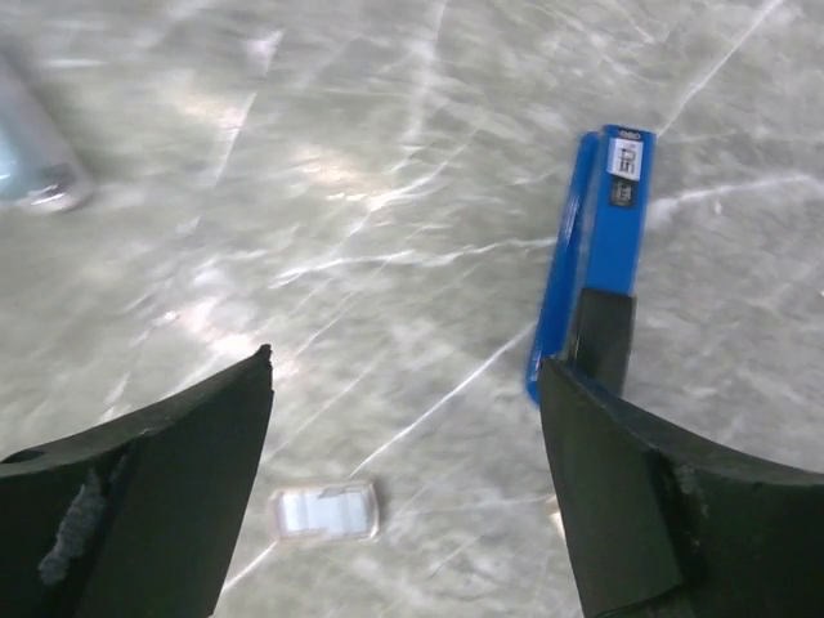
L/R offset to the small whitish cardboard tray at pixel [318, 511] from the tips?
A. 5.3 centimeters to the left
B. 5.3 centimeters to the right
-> A
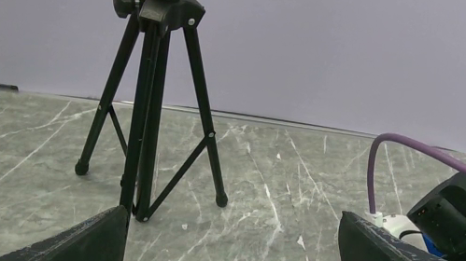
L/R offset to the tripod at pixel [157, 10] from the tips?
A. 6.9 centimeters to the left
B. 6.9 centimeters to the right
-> A
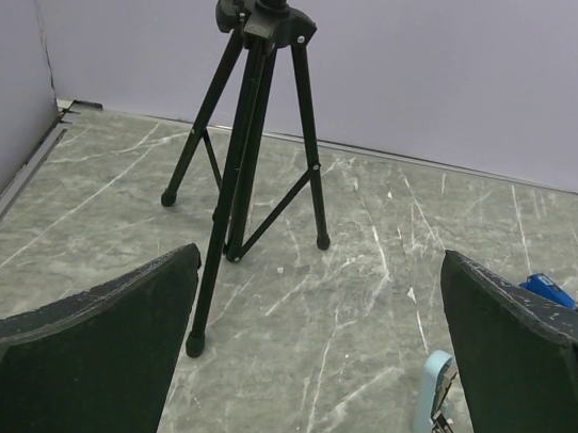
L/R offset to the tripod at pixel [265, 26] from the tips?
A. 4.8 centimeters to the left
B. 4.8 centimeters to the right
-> A
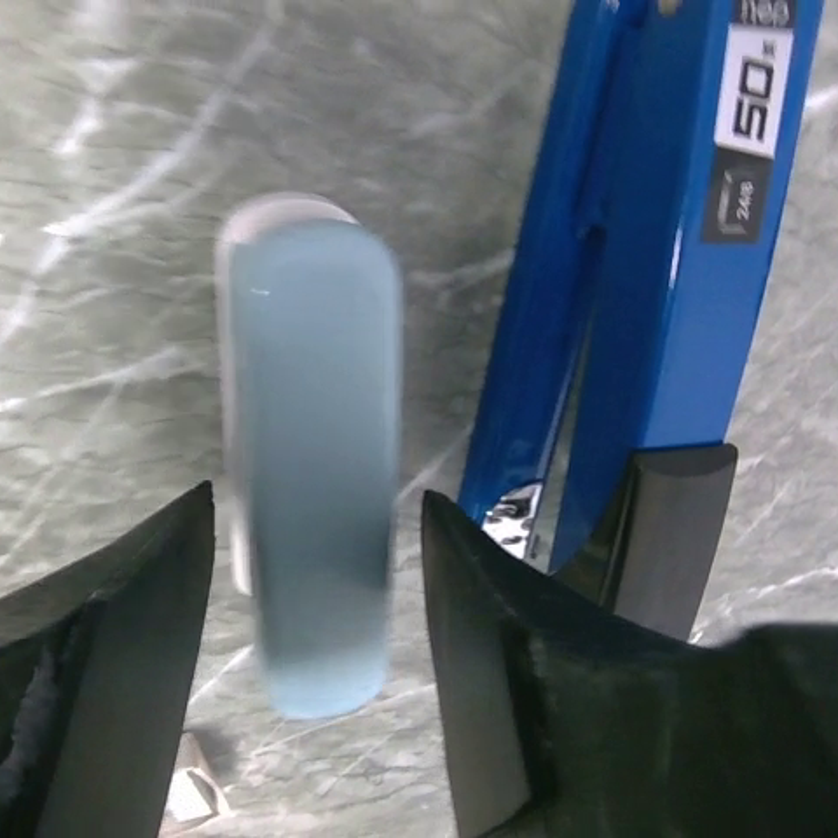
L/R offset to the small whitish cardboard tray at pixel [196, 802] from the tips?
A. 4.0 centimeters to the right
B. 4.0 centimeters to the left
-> B
